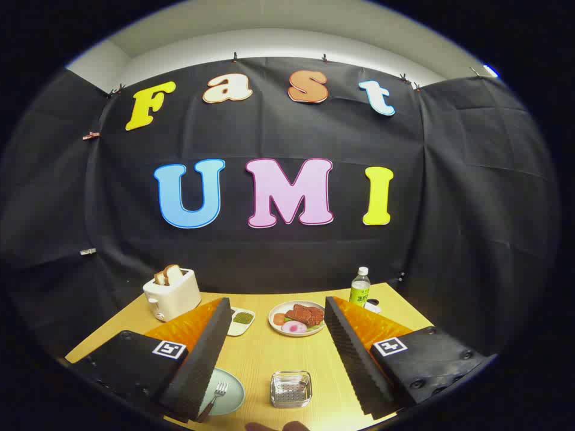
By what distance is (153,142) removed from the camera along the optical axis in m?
0.704

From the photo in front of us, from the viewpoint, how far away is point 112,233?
28.22 inches

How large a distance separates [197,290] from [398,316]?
768 millimetres

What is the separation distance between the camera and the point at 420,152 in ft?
2.766

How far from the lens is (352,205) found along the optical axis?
829 millimetres

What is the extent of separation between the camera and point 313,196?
805 millimetres

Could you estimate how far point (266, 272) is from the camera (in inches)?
32.11

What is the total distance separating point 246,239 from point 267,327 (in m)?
0.413

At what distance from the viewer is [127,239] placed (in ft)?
2.415

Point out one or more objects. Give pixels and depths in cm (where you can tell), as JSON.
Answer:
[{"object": "pale plate", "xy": [231, 392]}, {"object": "wooden counter", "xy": [256, 359], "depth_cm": 37.3}]

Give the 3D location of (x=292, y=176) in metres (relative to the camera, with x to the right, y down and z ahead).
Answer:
(0.022, -0.184, 0.789)

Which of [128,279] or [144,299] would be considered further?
[128,279]

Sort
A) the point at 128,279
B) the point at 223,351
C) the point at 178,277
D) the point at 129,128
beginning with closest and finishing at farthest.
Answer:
the point at 223,351
the point at 178,277
the point at 129,128
the point at 128,279

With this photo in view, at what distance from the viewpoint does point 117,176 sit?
0.695m

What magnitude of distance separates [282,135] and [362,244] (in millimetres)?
657

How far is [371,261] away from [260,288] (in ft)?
1.785

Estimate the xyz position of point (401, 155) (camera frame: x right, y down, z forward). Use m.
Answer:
(0.575, -0.354, 0.833)
